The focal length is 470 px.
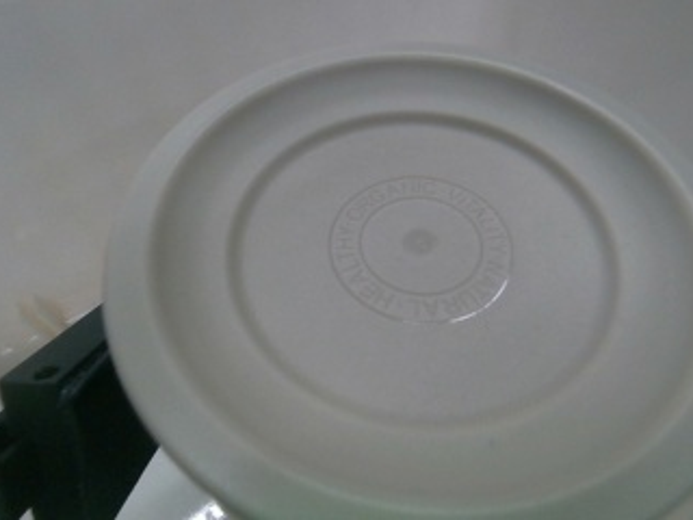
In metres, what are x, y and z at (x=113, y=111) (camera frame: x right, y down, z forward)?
(-0.057, -0.037, 0.119)

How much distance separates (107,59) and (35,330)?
0.083 m

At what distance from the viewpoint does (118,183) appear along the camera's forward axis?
0.429 ft

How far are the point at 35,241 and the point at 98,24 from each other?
0.193 feet

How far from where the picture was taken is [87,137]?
120mm

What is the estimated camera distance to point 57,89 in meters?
0.110

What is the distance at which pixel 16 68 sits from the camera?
10.4cm

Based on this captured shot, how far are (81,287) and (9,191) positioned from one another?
3.6 centimetres

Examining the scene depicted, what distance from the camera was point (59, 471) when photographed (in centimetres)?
6.6

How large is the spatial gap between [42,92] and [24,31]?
0.041 feet

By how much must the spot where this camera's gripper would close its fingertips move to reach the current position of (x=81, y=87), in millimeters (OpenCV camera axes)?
(-78, -47, 0)

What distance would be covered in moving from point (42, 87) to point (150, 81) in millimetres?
23

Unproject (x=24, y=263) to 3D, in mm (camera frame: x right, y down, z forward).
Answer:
(-86, 1, 131)

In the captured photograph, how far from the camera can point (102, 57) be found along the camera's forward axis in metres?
0.111

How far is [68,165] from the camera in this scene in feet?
0.400

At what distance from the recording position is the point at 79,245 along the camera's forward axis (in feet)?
0.447

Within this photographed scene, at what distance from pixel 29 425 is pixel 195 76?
0.091 m

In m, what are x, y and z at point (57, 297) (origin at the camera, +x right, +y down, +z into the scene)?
(-0.084, 0.011, 0.142)

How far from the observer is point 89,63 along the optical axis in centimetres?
11.0
